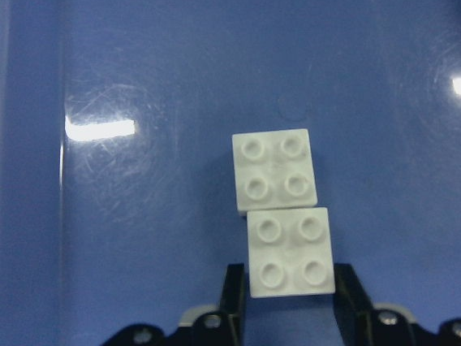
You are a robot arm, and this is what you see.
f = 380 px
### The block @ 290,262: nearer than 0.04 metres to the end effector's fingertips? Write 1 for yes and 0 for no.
1

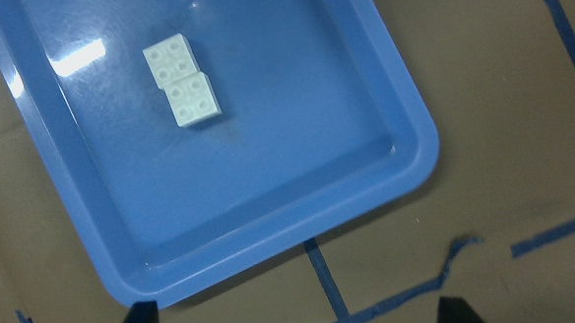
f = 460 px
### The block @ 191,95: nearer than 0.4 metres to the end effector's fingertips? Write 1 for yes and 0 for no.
1

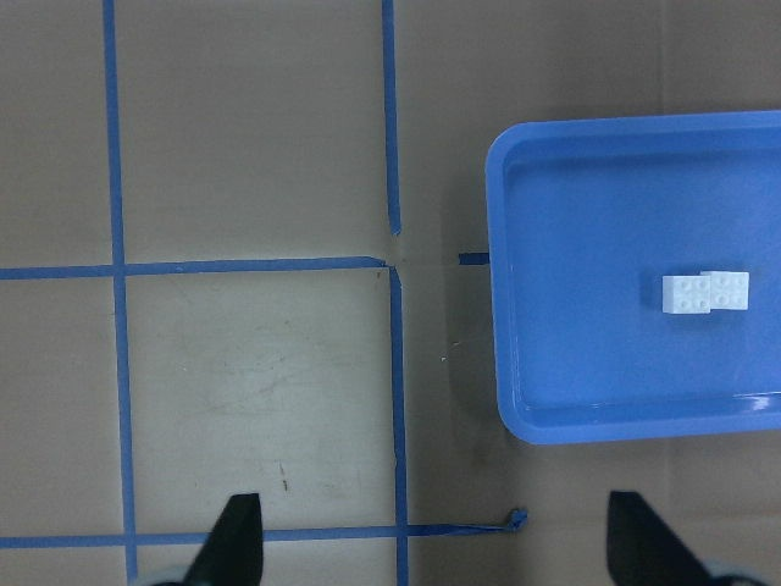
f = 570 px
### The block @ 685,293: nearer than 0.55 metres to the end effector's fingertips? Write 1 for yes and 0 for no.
1

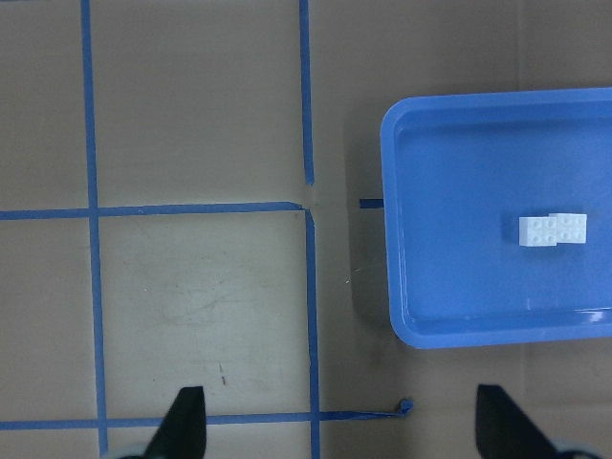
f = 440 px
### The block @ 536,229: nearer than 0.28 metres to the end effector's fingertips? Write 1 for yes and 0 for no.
0

